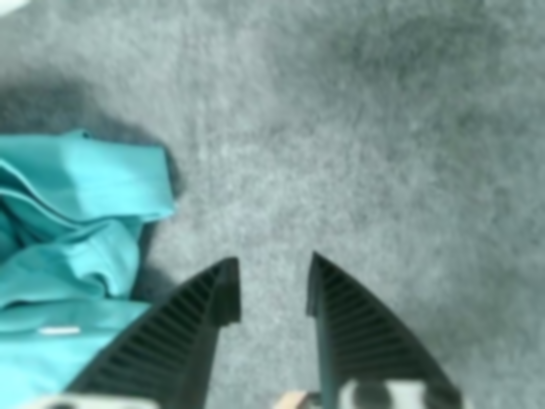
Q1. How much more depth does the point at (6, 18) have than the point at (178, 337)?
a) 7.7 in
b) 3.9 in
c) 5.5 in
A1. b)

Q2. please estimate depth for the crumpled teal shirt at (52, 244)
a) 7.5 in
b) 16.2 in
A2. a)

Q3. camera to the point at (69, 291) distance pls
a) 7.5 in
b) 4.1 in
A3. a)

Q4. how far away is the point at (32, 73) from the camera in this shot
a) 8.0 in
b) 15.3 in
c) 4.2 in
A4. a)

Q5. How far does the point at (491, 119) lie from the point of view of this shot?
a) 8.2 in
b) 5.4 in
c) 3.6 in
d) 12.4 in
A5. a)

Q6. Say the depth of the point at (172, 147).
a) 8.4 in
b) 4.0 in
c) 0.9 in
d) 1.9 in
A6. a)

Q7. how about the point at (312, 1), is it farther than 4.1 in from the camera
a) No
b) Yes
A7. b)

